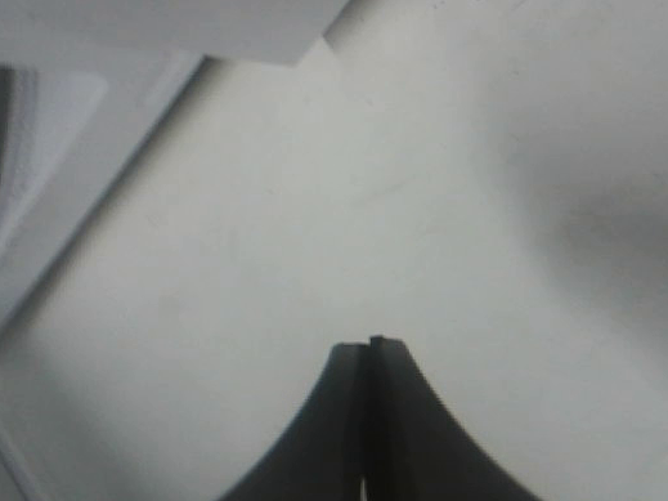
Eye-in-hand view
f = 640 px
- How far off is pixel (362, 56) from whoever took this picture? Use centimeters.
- 20.6 cm
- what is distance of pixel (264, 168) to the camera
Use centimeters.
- 24.3 cm
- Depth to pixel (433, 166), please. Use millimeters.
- 192 mm
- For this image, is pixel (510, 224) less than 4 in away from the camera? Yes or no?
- no
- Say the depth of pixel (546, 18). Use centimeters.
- 16.3 cm
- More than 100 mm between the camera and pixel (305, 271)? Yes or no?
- yes
